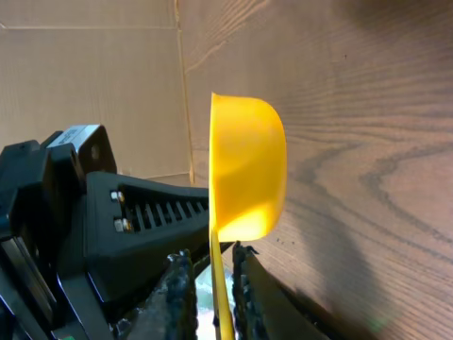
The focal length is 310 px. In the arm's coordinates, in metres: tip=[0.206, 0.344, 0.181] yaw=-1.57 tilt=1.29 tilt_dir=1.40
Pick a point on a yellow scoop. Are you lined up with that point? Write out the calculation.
Yellow scoop: at (248, 155)
Going straight down, the gripper lands: right of the image
Error right in the image ≈ -0.017 m
Error up in the image ≈ 0.035 m
Image right, in the arm's axes = (cos(yaw), sin(yaw)) = (cos(-1.57), sin(-1.57)) = (0.001, -1.000)
Image up, in the arm's axes = (-sin(yaw), cos(yaw)) = (1.000, 0.001)
Move = error right × image right + error up × image up = -0.017 × (0.001, -1.000) + 0.035 × (1.000, 0.001) = (0.035, 0.017) m
Target = tip + move = (0.206, 0.344) + (0.035, 0.017) = (0.241, 0.361) m
Length of the move = √(0.035² + 0.017²) = 0.039 m
Lined up (within 0.02 m)? 0.039 ≥ 0.02, so no
